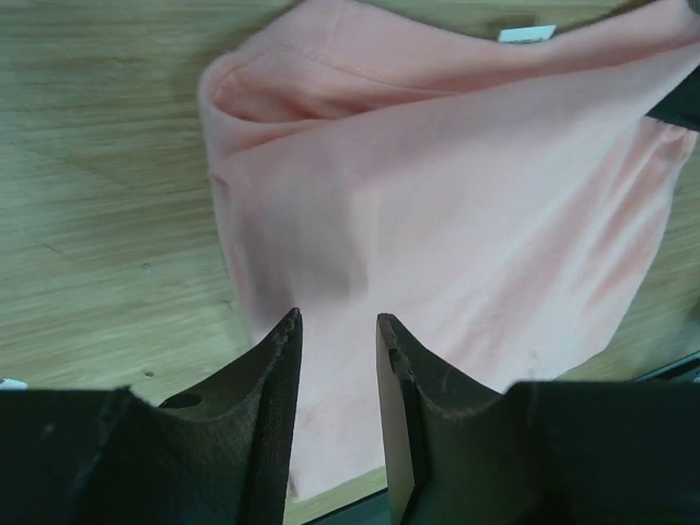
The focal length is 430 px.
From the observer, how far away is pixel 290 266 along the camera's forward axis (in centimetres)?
15.6

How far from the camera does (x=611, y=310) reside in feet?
0.867

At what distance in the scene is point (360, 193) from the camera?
149 mm

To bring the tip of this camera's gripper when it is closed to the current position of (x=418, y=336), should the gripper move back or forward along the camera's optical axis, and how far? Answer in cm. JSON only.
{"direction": "forward", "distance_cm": 5.3}

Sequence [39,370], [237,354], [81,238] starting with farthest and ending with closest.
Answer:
[237,354]
[39,370]
[81,238]

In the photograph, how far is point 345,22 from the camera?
12.9 centimetres

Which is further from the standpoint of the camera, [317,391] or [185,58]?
[317,391]

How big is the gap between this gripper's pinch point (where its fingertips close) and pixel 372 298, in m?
0.030

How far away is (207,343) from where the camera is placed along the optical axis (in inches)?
7.30

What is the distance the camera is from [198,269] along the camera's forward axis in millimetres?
162

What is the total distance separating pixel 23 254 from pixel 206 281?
58 millimetres

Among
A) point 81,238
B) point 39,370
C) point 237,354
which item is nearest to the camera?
point 81,238

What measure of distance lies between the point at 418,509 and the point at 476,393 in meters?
0.023

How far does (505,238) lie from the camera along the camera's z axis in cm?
19.0

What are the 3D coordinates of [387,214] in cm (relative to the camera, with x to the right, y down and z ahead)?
(1.3, -1.8, 15.7)

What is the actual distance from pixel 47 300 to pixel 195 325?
52 millimetres

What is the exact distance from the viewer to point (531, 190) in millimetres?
178

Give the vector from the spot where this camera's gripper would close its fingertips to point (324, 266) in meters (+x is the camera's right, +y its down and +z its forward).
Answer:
(-0.007, -0.018, 0.011)

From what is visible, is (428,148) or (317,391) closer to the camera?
(428,148)

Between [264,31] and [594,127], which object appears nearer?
[264,31]

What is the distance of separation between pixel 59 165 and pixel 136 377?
0.096m

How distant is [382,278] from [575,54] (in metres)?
0.118

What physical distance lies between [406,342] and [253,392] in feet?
0.149

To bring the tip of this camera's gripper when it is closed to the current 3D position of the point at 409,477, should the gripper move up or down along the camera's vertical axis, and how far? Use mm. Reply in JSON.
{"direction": "down", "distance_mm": 18}

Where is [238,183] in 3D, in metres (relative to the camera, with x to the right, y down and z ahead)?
(-0.036, -0.026, 0.139)

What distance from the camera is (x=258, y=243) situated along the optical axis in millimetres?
149

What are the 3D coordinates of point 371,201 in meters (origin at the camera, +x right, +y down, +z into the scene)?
(0.007, -0.022, 0.152)
